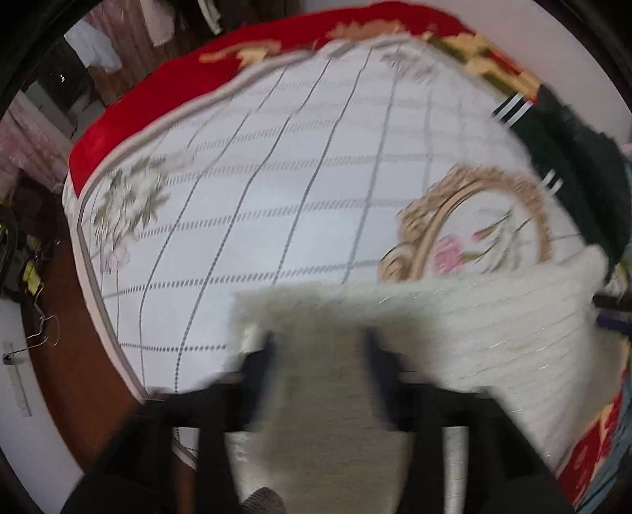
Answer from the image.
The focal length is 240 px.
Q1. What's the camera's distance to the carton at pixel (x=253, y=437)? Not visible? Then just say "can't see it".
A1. can't see it

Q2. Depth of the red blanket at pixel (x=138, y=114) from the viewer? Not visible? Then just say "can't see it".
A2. Estimated at 26.9 centimeters.

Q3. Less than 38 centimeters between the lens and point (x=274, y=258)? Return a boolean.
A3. true

